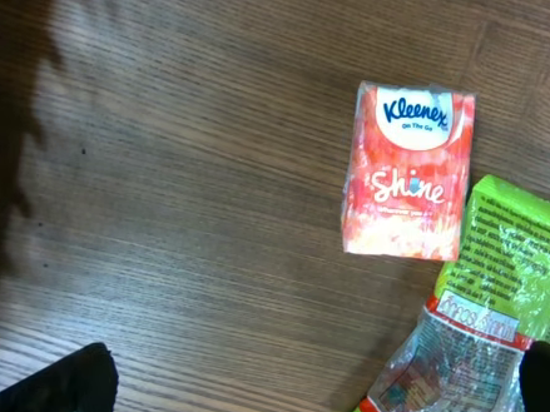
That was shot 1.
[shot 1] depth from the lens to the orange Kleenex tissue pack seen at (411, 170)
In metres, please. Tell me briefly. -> 0.174 meters.
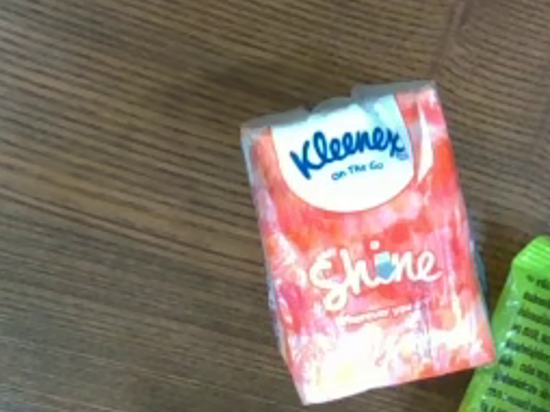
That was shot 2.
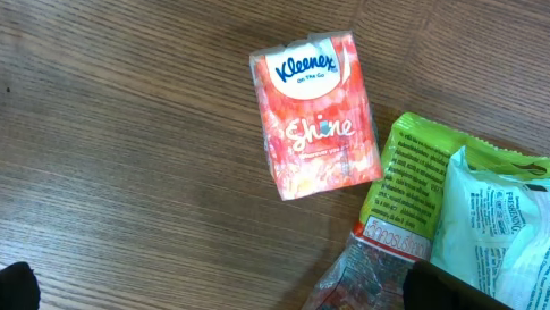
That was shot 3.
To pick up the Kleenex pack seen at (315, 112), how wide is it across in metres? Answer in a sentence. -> That'd be about 0.052 meters.
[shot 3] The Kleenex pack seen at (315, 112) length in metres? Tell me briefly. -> around 0.074 meters
